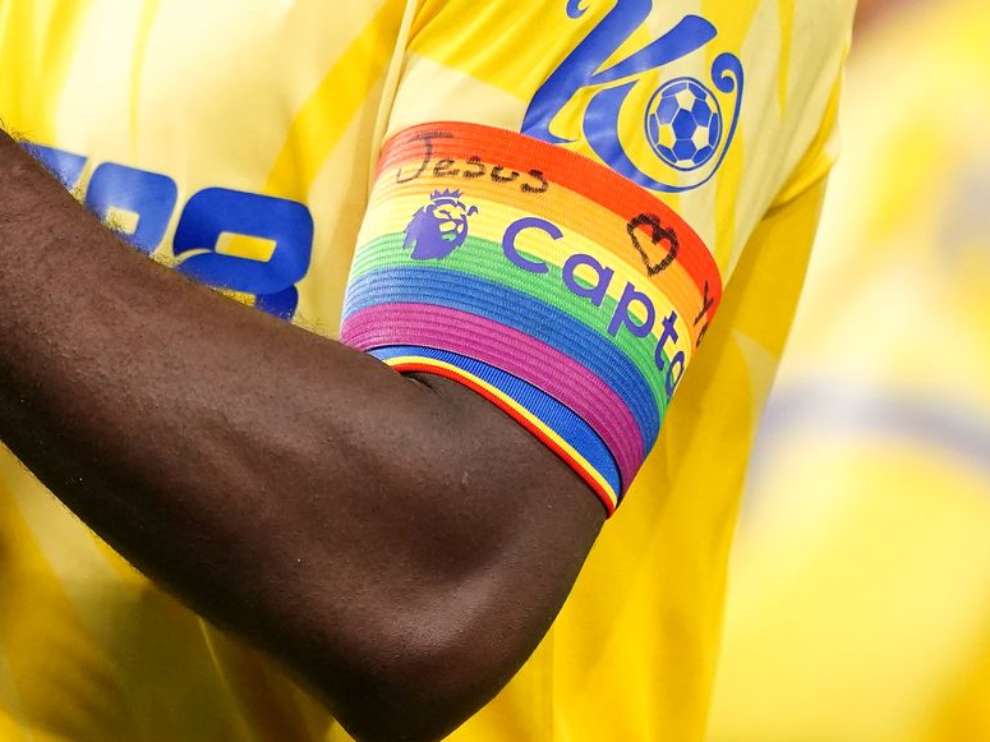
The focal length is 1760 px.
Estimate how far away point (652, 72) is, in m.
0.63
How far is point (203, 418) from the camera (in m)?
0.55
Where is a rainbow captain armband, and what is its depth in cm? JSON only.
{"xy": [532, 287], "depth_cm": 59.3}
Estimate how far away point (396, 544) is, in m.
0.58
